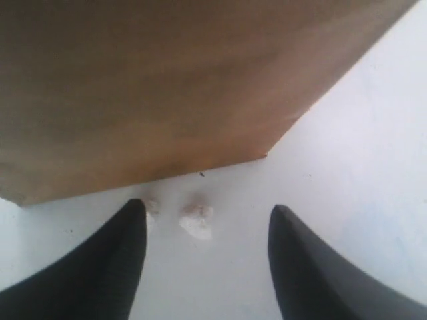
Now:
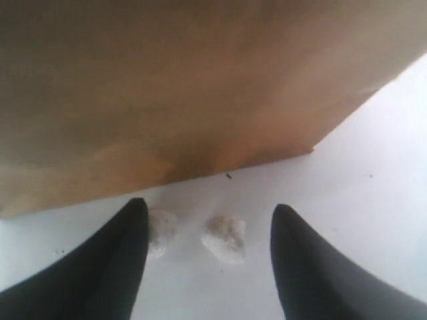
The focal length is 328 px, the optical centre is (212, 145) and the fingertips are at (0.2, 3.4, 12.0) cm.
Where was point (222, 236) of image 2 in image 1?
[195, 219]
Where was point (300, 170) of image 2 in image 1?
[257, 170]
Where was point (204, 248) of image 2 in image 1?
[181, 228]
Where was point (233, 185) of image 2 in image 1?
[205, 181]
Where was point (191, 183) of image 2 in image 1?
[172, 179]
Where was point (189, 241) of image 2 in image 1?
[170, 223]
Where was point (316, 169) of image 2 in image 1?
[269, 169]
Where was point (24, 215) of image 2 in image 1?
[41, 203]
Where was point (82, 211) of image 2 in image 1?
[87, 201]
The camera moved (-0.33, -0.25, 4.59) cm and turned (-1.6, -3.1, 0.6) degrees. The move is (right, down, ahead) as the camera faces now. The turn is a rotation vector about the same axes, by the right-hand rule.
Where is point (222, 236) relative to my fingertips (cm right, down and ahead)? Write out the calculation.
Match in image 1: (195, 219)
Lens distortion: small
With the camera's turn undone = (195, 219) rotated by (1.6, 3.1, -0.6) degrees = (214, 209)
Shift in y = 209 - 236 = -27 px
Pixels from centre = 209 - 145 = 64 px
Depth = (focal length * move down - pixels from centre * move ahead) / shift = (328 * (-0.25) - 64 * 4.59) / (-27) = (-82 - 293.76) / (-27) = -375.76 / (-27) = 13.9 cm
Right of the camera = (x - centre x) * depth / focal length = (222 - 212) * 13.9 / 328 = 0.4 cm
Down from the camera = (y - centre y) * depth / focal length = (236 - 145) * 13.9 / 328 = 3.9 cm
Offset = (right, down, depth) - fingertips = (0.4, 3.9, 13.9) - (0.2, 3.4, 12.0) = (0.2, 0.5, 1.9) cm
Between the fingers? no
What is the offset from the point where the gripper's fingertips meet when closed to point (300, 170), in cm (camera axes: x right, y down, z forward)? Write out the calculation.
Match in image 1: (257, 170)
Lens distortion: small
With the camera's turn undone = (257, 170) rotated by (1.6, 3.1, -0.6) degrees = (275, 160)
Shift in x = 275 - 300 = -25 px
Pixels from centre = 275 - 212 = 63 px
Depth = (focal length * move right - pixels from centre * move ahead) / shift = (328 * (-0.33) - 63 * 4.59) / (-25) = (-108.24 - 289.17) / (-25) = -397.41 / (-25) = 15.9 cm
Right of the camera = (x - centre x) * depth / focal length = (300 - 212) * 15.9 / 328 = 4.3 cm
Down from the camera = (y - centre y) * depth / focal length = (170 - 145) * 15.9 / 328 = 1.2 cm
Offset = (right, down, depth) - fingertips = (4.3, 1.2, 15.9) - (0.2, 3.4, 12.0) = (4.1, -2.2, 3.9) cm
Between the fingers? no
